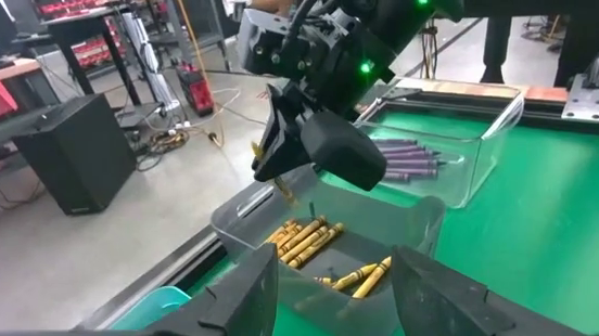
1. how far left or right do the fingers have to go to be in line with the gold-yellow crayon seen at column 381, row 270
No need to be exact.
66 millimetres to the right.
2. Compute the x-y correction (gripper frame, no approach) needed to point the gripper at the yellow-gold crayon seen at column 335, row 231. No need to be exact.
26 millimetres to the right, then 121 millimetres down.
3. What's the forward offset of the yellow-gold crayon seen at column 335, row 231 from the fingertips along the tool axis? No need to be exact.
277 millimetres.
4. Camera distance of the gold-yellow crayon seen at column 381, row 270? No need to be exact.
350 millimetres.
